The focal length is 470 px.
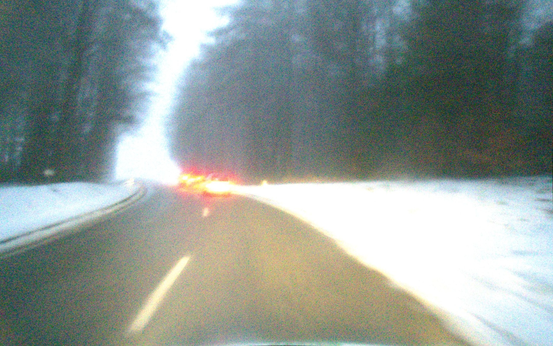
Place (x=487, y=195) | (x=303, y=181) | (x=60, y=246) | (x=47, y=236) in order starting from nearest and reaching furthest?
(x=60, y=246) < (x=47, y=236) < (x=487, y=195) < (x=303, y=181)

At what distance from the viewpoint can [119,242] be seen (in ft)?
31.7

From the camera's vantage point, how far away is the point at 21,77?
1647cm

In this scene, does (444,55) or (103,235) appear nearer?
(103,235)

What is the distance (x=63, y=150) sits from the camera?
28.6m

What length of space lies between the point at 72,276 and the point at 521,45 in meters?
11.7

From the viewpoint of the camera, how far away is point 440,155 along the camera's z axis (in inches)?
649

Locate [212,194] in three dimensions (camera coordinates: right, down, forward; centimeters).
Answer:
(-434, 144, 2924)

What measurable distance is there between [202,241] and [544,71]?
10388 mm

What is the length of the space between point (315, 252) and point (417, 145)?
415 inches

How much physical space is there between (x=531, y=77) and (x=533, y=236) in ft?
29.1

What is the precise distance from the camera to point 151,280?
251 inches

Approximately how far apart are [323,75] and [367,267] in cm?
1819

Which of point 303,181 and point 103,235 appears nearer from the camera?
point 103,235

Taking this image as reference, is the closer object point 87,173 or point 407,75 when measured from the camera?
point 407,75

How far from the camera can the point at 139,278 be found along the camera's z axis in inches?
253

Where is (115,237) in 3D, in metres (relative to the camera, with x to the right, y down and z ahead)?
(-3.69, 1.42, 10.37)

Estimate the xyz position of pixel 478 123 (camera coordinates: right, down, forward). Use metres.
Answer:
(5.84, -1.32, 13.77)

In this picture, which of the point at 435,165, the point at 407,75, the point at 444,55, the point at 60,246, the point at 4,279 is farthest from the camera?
the point at 407,75

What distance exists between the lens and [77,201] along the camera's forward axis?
17501 mm

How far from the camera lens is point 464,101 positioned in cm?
1474

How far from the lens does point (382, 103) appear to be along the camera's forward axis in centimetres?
2345

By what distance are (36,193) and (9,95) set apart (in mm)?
3889
